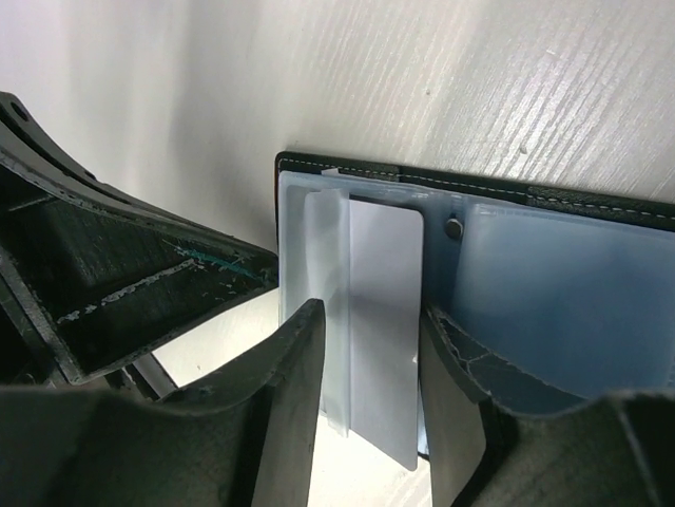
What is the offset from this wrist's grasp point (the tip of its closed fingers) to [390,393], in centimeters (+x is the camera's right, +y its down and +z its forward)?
(0.8, 3.0, 0.6)

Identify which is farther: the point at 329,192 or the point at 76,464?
the point at 329,192

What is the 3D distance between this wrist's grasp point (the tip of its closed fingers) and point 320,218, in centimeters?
3.7

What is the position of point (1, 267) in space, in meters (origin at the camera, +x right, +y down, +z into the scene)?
(-0.100, 0.004, 0.145)

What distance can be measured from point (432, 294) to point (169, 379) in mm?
221

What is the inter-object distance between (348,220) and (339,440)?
10.2 centimetres

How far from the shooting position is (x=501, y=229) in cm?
12.3

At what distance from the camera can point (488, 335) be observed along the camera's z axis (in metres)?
0.129

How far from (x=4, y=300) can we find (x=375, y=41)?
0.457 feet

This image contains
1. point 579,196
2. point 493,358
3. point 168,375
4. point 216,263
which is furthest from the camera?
point 168,375

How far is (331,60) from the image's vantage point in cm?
15.7

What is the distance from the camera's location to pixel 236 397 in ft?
0.235

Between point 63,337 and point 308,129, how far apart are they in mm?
108

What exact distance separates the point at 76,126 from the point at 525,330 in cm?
30.1

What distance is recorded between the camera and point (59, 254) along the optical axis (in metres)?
0.159

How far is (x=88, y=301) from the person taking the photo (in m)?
0.164

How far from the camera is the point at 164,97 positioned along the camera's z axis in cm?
23.0

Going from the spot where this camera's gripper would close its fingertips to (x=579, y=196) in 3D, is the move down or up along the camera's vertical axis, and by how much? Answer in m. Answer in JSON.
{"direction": "up", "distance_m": 0.032}

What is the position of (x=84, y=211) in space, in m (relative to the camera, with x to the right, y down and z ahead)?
(-0.084, -0.014, 0.159)

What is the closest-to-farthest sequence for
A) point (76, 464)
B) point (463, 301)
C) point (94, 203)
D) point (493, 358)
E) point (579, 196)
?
point (76, 464)
point (493, 358)
point (579, 196)
point (463, 301)
point (94, 203)

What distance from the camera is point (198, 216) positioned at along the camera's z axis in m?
0.232

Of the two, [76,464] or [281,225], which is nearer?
[76,464]

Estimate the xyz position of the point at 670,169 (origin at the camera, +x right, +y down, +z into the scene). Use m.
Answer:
(0.077, -0.019, 0.098)

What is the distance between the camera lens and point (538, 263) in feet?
0.386

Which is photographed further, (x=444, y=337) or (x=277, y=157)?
(x=277, y=157)

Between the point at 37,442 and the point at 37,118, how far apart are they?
15.07 inches

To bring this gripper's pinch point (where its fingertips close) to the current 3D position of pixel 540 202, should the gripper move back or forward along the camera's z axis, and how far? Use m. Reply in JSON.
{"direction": "back", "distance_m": 0.031}
